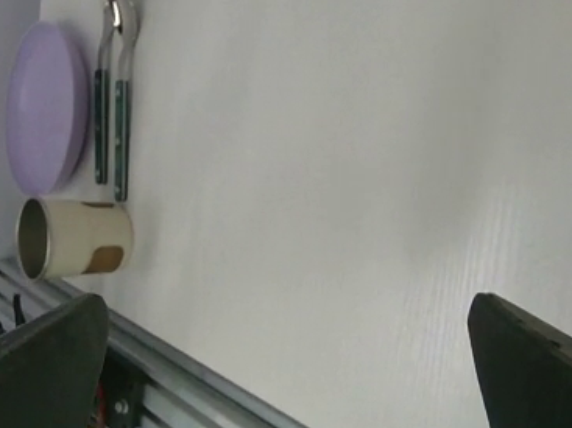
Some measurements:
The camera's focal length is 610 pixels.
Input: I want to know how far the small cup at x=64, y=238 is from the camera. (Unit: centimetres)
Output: The small cup at x=64, y=238 sits about 52.5 cm away.
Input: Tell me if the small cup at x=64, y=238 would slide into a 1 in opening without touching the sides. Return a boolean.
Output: false
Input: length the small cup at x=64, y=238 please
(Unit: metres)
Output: Best guess, 0.108 m.
